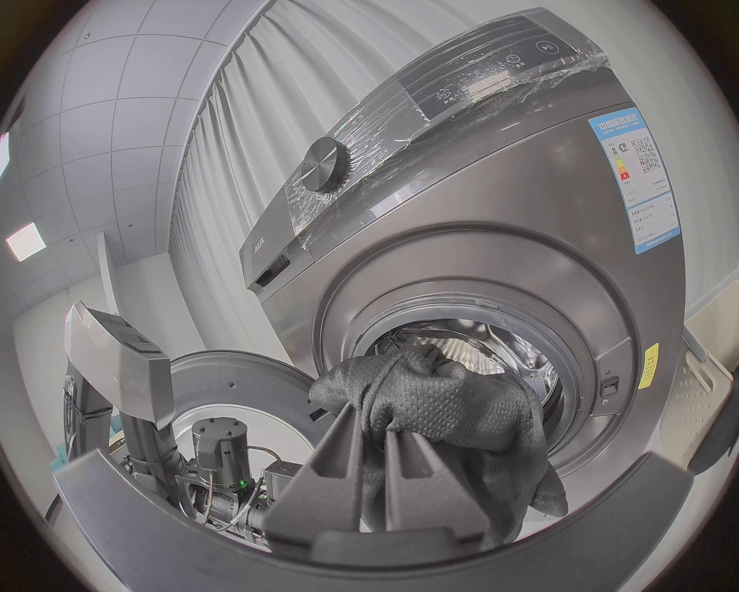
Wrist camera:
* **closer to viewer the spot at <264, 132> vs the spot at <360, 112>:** The spot at <360, 112>.
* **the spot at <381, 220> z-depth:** 18.8 cm.
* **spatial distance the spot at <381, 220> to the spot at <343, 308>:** 13.6 cm.
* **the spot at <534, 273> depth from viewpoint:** 14.3 cm.
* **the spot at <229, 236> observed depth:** 133.4 cm.
